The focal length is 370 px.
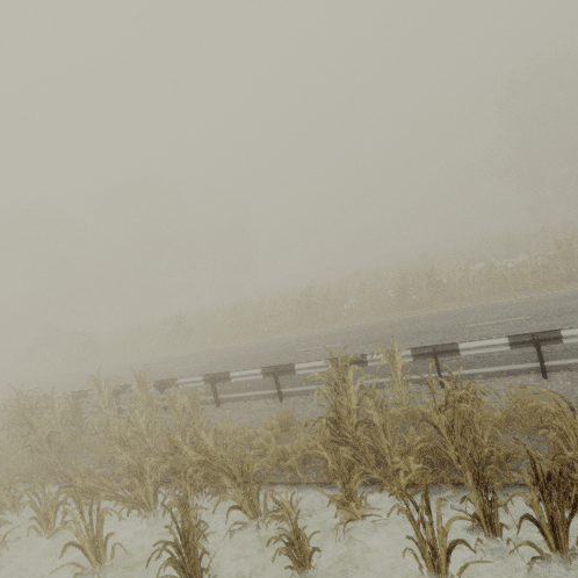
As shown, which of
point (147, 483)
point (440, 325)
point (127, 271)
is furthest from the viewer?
point (127, 271)

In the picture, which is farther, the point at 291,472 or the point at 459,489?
the point at 291,472

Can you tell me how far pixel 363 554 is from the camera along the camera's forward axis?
564cm

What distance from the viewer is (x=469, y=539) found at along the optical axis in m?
5.35

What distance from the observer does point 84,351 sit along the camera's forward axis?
2684 centimetres

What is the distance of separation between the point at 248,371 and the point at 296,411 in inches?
78.2

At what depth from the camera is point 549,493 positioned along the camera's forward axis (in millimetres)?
4396

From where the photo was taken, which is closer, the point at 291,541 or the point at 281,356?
the point at 291,541

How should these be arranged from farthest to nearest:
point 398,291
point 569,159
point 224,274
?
point 224,274, point 569,159, point 398,291

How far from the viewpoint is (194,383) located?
11422 mm

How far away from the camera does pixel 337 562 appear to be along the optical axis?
5.61 metres

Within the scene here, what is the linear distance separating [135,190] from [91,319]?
16562 mm

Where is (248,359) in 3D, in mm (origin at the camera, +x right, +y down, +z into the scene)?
(-1639, 2779, 14745)

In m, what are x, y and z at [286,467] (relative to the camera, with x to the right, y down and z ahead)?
(-0.08, 3.25, 6.89)

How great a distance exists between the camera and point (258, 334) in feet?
70.3

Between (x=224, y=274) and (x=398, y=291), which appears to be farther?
(x=224, y=274)

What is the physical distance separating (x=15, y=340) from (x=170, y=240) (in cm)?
2087

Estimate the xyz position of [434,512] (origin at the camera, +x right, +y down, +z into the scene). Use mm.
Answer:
(2131, 3301, 5714)

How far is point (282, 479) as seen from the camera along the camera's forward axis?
689 cm
